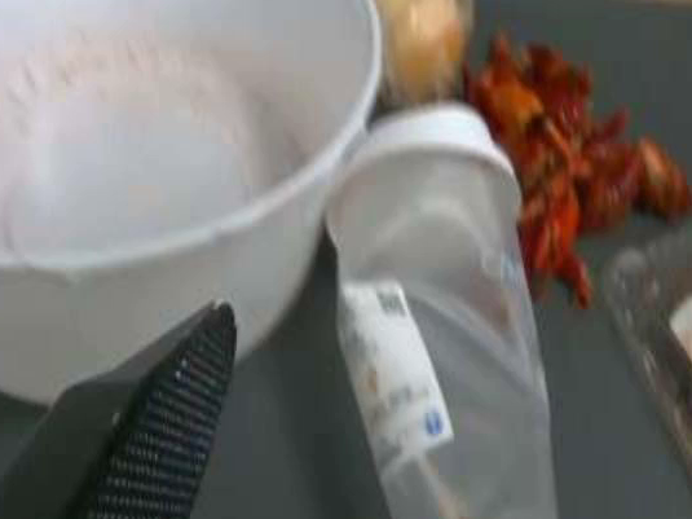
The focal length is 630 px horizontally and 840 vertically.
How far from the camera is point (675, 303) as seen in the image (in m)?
0.307

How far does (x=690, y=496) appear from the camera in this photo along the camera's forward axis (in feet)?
0.872

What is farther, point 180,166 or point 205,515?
point 180,166

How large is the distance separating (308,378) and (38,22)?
0.622ft

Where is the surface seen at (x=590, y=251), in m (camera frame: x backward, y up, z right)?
(-0.340, 0.003, 0.138)

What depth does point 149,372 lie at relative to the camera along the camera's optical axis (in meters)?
0.097

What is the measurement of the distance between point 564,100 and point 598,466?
0.599 feet

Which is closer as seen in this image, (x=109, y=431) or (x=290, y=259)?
(x=109, y=431)

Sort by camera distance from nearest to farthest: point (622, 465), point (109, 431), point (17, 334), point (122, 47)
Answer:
point (109, 431) < point (17, 334) < point (622, 465) < point (122, 47)

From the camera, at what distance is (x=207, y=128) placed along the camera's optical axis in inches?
13.19

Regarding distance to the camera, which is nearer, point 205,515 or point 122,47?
point 205,515

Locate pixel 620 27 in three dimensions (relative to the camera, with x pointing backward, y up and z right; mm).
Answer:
(-479, 141, 222)

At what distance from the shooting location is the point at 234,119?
336 mm

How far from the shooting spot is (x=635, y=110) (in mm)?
421

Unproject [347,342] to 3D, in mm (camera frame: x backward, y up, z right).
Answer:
(-240, -23, 1)

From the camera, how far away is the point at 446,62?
367 millimetres

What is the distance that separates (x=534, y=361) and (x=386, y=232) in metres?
0.071

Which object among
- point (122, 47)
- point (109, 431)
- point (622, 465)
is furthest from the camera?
point (122, 47)

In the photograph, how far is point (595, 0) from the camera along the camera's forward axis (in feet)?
1.626

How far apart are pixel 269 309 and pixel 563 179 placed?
7.10 inches

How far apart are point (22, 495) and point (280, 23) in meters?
0.266

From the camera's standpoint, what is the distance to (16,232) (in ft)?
0.994

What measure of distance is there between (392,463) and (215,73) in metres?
0.200
